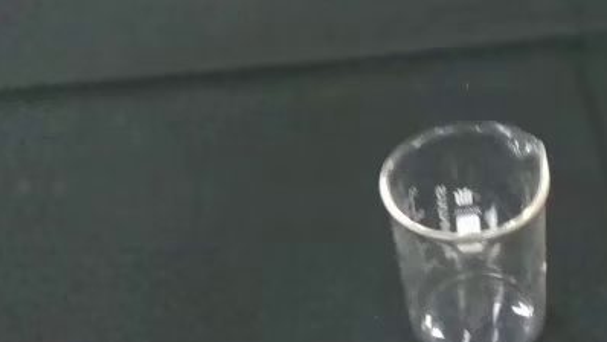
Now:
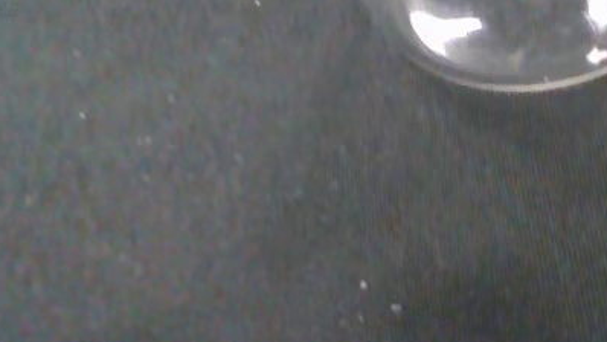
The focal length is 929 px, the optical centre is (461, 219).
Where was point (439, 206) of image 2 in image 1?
out of view
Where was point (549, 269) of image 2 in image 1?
out of view
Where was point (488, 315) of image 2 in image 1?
out of view
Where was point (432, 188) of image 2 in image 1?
out of view
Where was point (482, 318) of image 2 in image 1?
out of view
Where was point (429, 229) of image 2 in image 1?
out of view
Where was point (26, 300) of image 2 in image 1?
out of view
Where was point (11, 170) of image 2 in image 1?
out of view
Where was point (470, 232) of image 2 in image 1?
out of view
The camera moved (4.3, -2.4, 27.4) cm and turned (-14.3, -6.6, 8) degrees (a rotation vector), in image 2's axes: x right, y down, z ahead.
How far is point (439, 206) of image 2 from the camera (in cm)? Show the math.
Same point in image 1: out of view, so can't triangulate
Estimated depth ≈ 14.5 cm
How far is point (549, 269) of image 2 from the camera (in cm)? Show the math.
Same point in image 1: out of view, so can't triangulate
Estimated depth ≈ 13.6 cm
